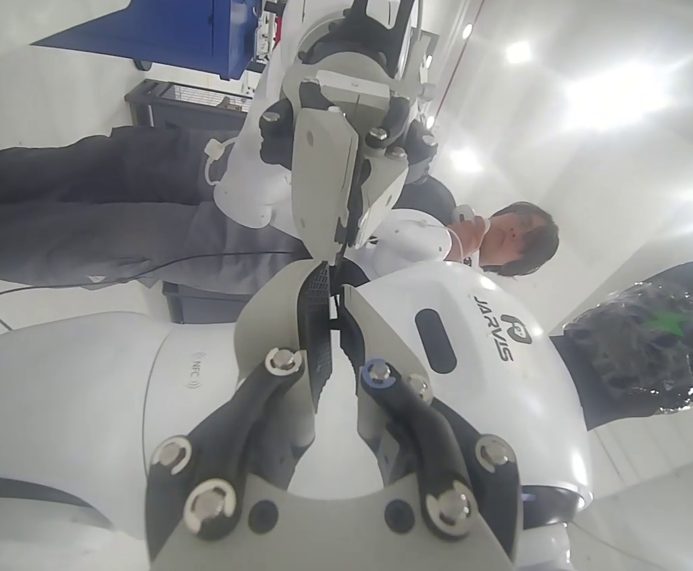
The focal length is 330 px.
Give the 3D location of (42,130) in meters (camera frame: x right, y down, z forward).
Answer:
(-1.135, -0.582, 1.118)

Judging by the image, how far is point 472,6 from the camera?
5581mm

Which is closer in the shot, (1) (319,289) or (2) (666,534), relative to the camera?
(1) (319,289)

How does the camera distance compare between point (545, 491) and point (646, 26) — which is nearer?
point (545, 491)

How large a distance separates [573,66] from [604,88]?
613 mm

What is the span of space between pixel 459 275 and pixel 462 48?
7.450 m

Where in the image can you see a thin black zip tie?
[341, 259]

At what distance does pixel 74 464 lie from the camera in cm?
23.8

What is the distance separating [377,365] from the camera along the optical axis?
0.302 feet

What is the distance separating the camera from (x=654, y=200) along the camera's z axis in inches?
144.56

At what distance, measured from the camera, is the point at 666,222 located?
3.585 metres

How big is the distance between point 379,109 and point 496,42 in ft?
23.115

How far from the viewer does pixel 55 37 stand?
530 millimetres

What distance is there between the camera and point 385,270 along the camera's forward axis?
513mm

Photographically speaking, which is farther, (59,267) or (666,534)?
(666,534)

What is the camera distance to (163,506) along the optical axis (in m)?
0.059

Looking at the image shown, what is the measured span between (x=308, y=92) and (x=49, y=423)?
31.9 cm

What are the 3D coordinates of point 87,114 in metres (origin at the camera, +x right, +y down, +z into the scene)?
(-1.188, -0.787, 1.401)
